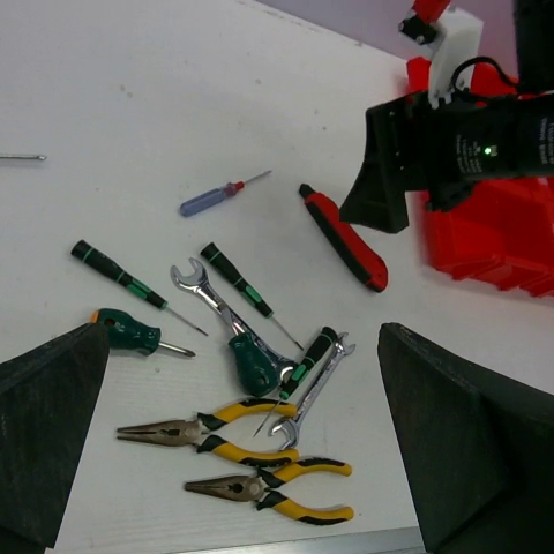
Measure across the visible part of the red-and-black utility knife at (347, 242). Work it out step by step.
Physical span ≈ 16.0 cm
Edges: (300, 186), (385, 288)
Span in the image = √((385 - 300)² + (288 - 186)²) = 133 px
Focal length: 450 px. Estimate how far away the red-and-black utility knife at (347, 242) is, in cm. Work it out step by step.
Distance = focal length × physical span / span in the image = 450 × 16.0 / 133 = 54.1 cm
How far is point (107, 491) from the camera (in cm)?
35.8
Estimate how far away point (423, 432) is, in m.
0.111
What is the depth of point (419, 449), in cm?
11.4
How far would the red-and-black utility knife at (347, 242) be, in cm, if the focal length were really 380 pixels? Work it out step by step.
Distance = focal length × physical span / span in the image = 380 × 16.0 / 133 = 45.7 cm
